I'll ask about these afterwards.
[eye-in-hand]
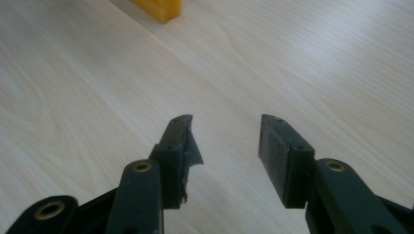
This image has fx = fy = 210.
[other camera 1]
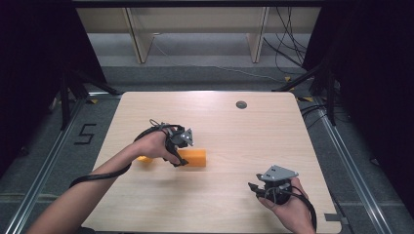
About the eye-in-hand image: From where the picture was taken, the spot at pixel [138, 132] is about 168 mm away.
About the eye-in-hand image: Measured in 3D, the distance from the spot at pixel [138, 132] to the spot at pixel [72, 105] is 61 mm.
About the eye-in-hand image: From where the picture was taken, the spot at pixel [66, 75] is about 190 mm away.
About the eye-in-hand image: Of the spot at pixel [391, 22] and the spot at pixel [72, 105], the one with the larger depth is the spot at pixel [391, 22].
